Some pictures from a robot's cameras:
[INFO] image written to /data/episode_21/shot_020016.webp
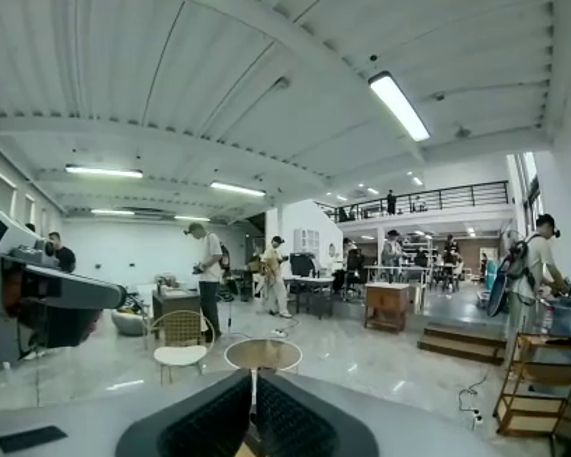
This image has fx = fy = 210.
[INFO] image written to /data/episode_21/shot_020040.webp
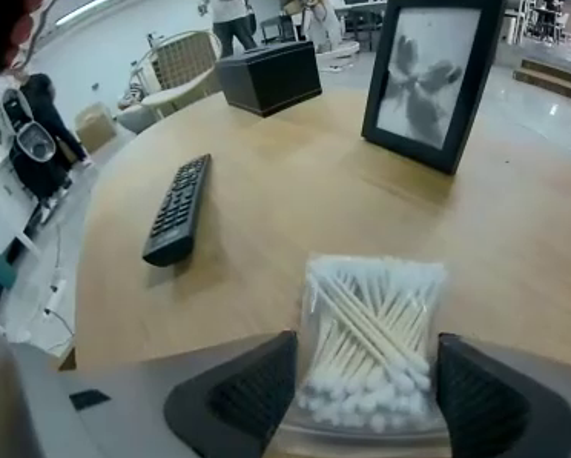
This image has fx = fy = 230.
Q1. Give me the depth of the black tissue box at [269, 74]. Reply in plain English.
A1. Around 1.1 ft.

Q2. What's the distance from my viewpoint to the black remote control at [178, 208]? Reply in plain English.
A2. 0.7 ft.

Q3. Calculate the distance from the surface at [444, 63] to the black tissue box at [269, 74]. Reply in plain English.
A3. 0.9 ft or so.

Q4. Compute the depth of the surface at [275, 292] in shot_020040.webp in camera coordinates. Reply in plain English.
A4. That's 0.5 ft.

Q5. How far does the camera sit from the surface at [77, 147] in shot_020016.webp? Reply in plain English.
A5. Depth: 7.2 ft.

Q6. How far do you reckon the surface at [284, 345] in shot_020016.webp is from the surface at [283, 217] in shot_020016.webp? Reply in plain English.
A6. Straight line: 13.4 ft.

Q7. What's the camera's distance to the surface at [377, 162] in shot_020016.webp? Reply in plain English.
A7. I'd estimate 13.0 ft.

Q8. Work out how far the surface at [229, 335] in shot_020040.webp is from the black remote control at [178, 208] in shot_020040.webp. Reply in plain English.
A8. That's roughly 0.4 ft.

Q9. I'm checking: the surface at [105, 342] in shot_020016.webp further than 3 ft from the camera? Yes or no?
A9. Yes

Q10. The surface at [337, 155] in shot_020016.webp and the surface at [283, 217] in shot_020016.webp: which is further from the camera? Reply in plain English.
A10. The surface at [283, 217] in shot_020016.webp, it's more distant.

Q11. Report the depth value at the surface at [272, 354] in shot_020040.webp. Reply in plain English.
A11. Depth: 0.3 ft.

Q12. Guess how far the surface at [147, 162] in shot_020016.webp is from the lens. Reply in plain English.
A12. That's 10.6 ft.

